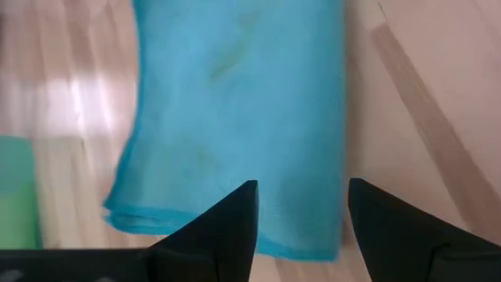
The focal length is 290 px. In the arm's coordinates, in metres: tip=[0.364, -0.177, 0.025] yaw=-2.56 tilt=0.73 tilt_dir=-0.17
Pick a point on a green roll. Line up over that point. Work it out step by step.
Green roll: pixel (13, 205)
Where the gripper would land: (331, 189)
Gap right in the picture ≈ -0.372 m
Gap up in the picture ≈ -0.023 m
Picture right, in the arm's axes = (cos(yaw), sin(yaw)) = (cos(-2.56), sin(-2.56)) = (-0.836, -0.549)
Picture up, in the arm's axes = (-sin(yaw), cos(yaw)) = (0.549, -0.836)
Move = gap right × picture right + gap up × picture up = -0.372 × (-0.836, -0.549) + (-0.023) × (0.549, -0.836) = (0.298, 0.223) m
Target = tip + move = (0.364, -0.177) + (0.298, 0.223) = (0.662, 0.046) m
Length of the move = √(0.298² + 0.223²) = 0.372 m
Lined up before the move (within 0.02 m)? 0.372 ≥ 0.02, so no
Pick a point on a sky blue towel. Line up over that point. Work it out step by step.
Sky blue towel: pixel (240, 118)
Where the gripper would land: (331, 189)
Gap right in the picture ≈ -0.051 m
Gap up in the picture ≈ 0.039 m
Picture right, in the arm's axes = (cos(yaw), sin(yaw)) = (cos(-2.56), sin(-2.56)) = (-0.836, -0.549)
Picture up, in the arm's axes = (-sin(yaw), cos(yaw)) = (0.549, -0.836)
Move = gap right × picture right + gap up × picture up = -0.051 × (-0.836, -0.549) + 0.039 × (0.549, -0.836) = (0.064, -0.005) m
Target = tip + move = (0.364, -0.177) + (0.064, -0.005) = (0.428, -0.182) m
Length of the move = √(0.064² + (-0.005)²) = 0.064 m
Lined up before the move (within 0.02 m)? 0.064 ≥ 0.02, so no
